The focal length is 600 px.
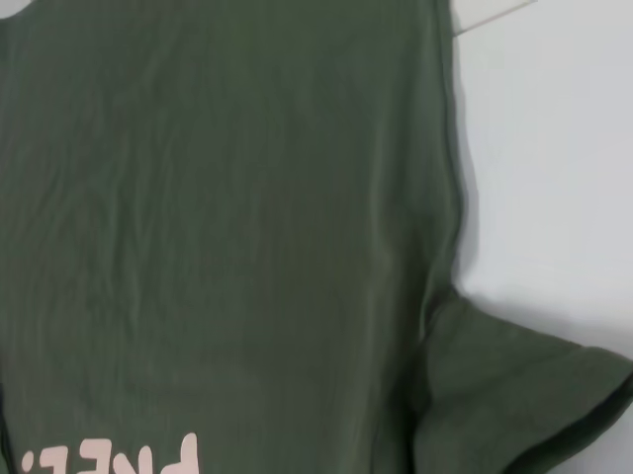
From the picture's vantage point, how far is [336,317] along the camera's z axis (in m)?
0.312

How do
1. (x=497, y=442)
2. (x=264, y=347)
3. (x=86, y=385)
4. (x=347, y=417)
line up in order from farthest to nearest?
(x=86, y=385) → (x=264, y=347) → (x=347, y=417) → (x=497, y=442)

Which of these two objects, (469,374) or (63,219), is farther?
(63,219)

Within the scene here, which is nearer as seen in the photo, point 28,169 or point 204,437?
point 204,437

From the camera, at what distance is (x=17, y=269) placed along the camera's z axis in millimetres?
508

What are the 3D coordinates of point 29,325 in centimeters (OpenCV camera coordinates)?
(-22.9, 6.7, 47.2)

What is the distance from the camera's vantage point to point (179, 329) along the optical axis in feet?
1.236

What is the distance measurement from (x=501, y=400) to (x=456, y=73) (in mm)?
170

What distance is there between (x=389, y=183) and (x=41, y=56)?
1.506 feet

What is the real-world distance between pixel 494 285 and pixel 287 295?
11.7 centimetres

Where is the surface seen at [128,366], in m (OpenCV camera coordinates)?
(-0.126, 0.083, 0.393)

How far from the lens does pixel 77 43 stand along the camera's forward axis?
57.3cm

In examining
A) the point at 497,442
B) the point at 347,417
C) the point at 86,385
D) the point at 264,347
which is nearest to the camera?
the point at 497,442

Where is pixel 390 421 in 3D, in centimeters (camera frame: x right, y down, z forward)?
(3.0, 8.0, 26.4)

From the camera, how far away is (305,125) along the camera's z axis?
0.369 m

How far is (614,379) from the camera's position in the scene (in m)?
0.223

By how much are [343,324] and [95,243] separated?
239mm

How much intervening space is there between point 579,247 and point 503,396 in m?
0.071

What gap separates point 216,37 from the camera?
1.478ft

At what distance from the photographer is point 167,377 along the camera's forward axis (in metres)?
0.369

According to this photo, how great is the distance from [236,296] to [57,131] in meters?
0.292

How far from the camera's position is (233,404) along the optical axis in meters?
0.333

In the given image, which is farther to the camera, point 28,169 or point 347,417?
point 28,169
